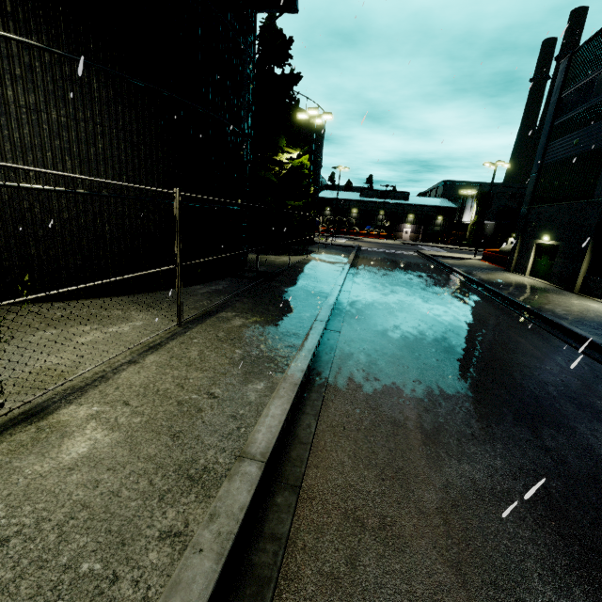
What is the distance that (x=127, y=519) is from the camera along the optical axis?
9.93 ft

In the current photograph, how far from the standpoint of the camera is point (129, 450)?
3734mm

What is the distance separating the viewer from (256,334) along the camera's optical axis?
24.9 ft

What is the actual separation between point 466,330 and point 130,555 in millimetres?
9437

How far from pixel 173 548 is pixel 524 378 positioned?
23.1 ft

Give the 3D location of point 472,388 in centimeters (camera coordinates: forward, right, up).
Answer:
(588, 335, -170)

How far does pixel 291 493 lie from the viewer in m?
3.21

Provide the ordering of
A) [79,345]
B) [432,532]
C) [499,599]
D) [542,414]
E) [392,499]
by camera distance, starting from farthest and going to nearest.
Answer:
[79,345]
[542,414]
[392,499]
[432,532]
[499,599]

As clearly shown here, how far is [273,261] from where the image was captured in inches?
741

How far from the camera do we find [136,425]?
4.10 m

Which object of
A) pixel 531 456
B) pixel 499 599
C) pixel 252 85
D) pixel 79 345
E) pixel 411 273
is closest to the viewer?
pixel 499 599

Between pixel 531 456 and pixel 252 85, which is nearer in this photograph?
pixel 531 456

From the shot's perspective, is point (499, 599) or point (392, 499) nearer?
point (499, 599)

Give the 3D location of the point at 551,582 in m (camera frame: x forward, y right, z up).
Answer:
(2.65, 2.21, -2.48)

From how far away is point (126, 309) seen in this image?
8.12 meters

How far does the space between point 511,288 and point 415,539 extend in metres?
19.5

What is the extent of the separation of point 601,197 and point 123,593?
23.4 meters

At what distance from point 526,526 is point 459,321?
785 centimetres

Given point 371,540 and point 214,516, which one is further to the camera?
point 371,540

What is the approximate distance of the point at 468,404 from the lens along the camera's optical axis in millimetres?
5289

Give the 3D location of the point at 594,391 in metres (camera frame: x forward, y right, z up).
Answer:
(6.16, 6.02, -1.86)

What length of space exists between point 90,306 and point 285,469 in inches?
293

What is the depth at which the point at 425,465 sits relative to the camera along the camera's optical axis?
3.85 metres
